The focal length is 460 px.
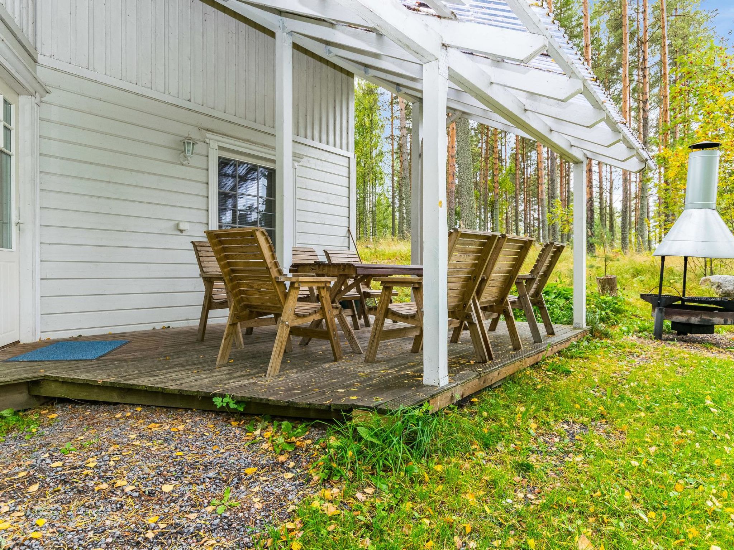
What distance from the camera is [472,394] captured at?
9.86ft

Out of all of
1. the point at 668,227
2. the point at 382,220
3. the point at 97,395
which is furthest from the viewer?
the point at 382,220

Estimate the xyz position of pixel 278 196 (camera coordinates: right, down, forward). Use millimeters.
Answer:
(-886, -792, 4566)

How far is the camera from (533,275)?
4.41 metres

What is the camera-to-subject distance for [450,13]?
2.59 meters

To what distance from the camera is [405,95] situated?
259 inches

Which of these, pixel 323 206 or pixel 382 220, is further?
pixel 382 220

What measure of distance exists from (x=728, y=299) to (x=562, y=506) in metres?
4.53

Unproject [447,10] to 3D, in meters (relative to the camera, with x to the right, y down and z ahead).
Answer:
(0.45, -1.49, 2.57)

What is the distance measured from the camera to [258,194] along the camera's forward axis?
6.06m

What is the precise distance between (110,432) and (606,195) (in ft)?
76.0

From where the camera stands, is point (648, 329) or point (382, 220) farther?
point (382, 220)

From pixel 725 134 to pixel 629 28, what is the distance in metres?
7.81

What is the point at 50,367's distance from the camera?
2.93 m

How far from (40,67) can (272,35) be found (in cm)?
296

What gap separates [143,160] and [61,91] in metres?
0.91

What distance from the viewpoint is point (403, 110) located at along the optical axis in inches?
545

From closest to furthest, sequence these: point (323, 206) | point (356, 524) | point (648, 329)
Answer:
point (356, 524)
point (648, 329)
point (323, 206)

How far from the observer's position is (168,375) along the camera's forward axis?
279 centimetres

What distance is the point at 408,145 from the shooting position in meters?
19.3

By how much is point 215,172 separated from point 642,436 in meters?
4.93

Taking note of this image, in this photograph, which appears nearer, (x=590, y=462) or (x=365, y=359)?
(x=590, y=462)

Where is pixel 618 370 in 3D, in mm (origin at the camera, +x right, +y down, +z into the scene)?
(2157, 818, 3914)
